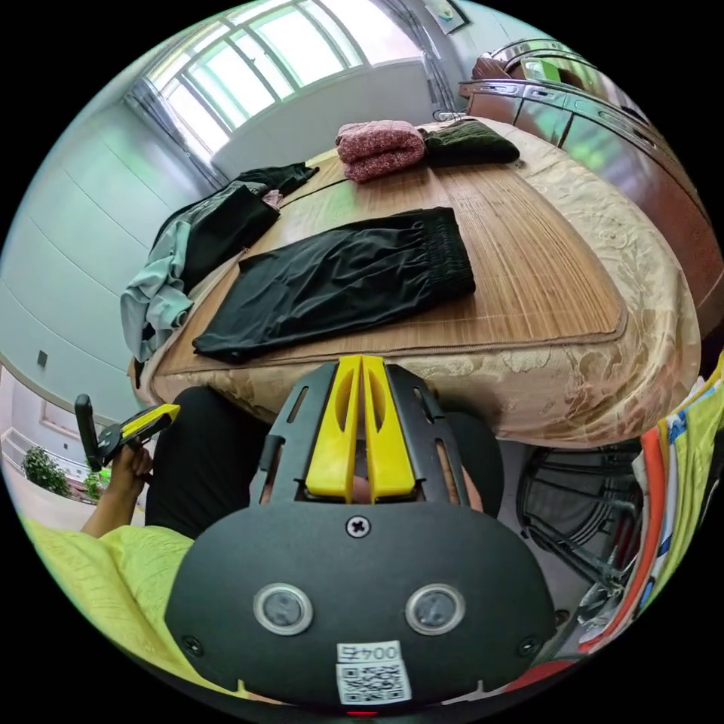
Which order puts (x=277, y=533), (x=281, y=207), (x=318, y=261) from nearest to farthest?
(x=277, y=533) → (x=318, y=261) → (x=281, y=207)

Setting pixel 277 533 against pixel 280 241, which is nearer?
pixel 277 533

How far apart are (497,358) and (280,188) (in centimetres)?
124.8

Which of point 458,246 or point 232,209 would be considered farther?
point 232,209

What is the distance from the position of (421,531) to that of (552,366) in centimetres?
27.6

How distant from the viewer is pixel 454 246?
0.272 meters

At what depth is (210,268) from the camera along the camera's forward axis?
2.213ft

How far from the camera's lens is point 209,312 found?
1.935ft

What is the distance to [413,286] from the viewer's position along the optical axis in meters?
0.283

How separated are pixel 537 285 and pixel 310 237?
20.86 inches

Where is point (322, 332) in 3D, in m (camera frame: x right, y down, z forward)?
(-0.068, -0.056, 0.334)

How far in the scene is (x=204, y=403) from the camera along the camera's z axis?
38.6 cm

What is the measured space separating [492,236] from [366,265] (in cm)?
25.1

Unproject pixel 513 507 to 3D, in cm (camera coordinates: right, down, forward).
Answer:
(56.2, 52.9, 55.9)

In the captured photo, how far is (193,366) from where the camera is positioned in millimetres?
488

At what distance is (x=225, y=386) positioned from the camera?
418 millimetres

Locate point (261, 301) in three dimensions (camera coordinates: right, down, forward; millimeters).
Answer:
(-252, -161, 464)

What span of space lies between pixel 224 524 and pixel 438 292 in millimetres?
305

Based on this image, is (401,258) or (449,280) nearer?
(449,280)

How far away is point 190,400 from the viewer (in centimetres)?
36.9

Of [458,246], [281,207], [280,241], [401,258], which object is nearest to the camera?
[458,246]

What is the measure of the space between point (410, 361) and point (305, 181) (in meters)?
1.181

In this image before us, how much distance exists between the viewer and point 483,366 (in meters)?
0.238
